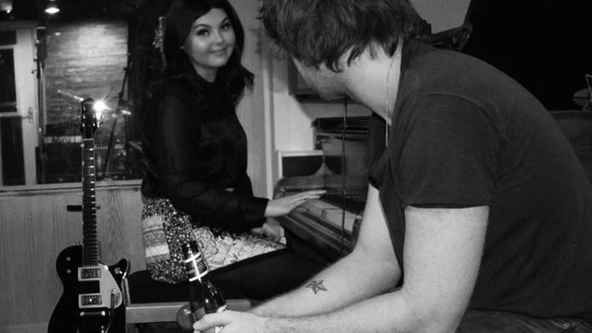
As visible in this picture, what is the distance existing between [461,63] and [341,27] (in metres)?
0.19

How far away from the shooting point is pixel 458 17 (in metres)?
3.91

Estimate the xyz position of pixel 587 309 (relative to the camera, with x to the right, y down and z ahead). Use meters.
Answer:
(0.44, 0.22, 1.61)

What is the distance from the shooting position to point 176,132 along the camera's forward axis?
9.63ft

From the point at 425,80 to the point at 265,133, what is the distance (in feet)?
8.37

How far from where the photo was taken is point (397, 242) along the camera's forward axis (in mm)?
1664

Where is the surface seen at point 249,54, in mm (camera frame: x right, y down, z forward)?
(-181, -430, 4014)

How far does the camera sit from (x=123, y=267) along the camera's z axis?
3565 mm

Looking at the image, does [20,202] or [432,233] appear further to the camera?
[20,202]

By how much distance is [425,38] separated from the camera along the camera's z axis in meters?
2.50

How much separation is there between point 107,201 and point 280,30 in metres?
2.49

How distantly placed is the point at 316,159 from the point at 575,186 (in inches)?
85.0

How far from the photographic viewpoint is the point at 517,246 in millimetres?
1601

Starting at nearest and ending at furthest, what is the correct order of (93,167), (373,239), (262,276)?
1. (373,239)
2. (262,276)
3. (93,167)

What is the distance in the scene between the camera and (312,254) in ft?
9.79

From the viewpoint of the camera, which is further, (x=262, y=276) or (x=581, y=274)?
(x=262, y=276)

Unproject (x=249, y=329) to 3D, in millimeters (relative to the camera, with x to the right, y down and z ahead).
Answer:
(-68, 239, 1495)

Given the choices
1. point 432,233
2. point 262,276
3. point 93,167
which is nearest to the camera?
point 432,233

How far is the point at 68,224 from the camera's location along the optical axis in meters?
4.01

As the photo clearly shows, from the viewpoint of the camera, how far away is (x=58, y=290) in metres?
4.01

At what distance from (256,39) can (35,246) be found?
3.91 ft

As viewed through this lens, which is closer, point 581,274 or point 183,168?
point 581,274

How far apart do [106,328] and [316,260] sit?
1.01 meters
